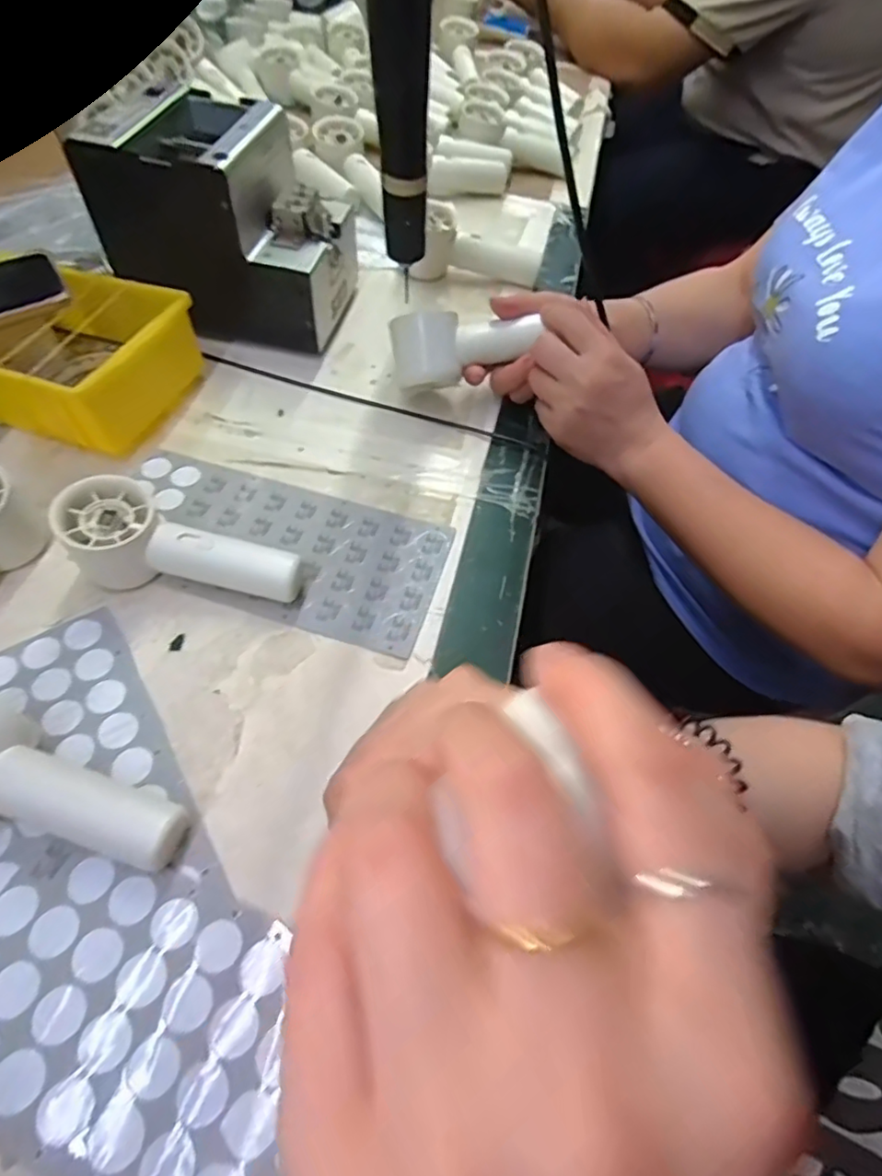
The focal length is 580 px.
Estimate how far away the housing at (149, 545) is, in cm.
38.0
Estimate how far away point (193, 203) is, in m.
0.443
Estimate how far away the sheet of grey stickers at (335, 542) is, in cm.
41.8
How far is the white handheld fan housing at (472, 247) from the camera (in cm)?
59.0
